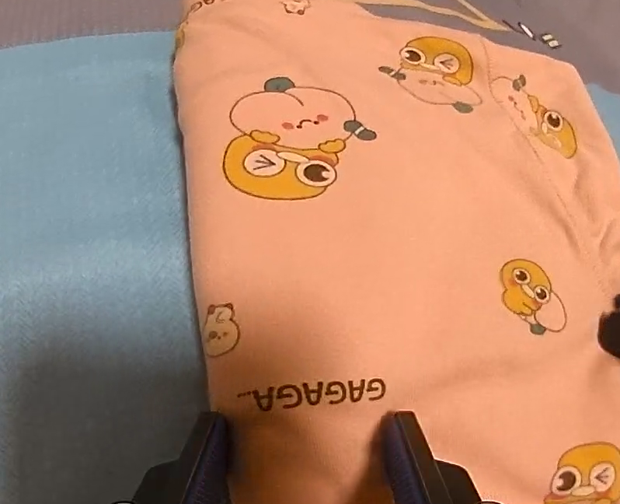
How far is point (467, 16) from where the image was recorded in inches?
11.69

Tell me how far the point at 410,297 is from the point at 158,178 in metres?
0.089

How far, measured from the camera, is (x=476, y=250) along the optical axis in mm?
145

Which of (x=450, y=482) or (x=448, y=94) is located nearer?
(x=450, y=482)

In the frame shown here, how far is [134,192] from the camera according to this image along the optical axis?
14.7 centimetres

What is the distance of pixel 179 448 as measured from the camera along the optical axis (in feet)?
0.371

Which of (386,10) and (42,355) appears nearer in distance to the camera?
(42,355)

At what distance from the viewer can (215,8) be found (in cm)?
17.4

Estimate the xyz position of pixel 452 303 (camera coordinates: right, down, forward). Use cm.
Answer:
(4.1, 1.4, 13.4)

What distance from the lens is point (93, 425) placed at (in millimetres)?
109

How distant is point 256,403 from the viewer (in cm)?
11.1

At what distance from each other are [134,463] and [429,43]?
198mm

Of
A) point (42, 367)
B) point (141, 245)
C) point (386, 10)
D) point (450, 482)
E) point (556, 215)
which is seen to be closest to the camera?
point (450, 482)

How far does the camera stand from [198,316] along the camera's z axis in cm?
13.3

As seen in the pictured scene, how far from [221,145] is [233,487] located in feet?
0.321

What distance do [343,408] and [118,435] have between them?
0.058m

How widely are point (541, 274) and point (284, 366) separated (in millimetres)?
93

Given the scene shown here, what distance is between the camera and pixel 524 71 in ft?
0.656

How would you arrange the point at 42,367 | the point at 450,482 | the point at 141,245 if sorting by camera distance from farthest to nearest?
the point at 141,245 → the point at 42,367 → the point at 450,482

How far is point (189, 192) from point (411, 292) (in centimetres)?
7.1

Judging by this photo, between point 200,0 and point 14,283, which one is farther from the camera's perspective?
point 200,0

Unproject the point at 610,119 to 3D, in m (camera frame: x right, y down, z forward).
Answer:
(0.218, -0.104, 0.294)

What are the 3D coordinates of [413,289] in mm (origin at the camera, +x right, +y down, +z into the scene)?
(29, 10, 131)
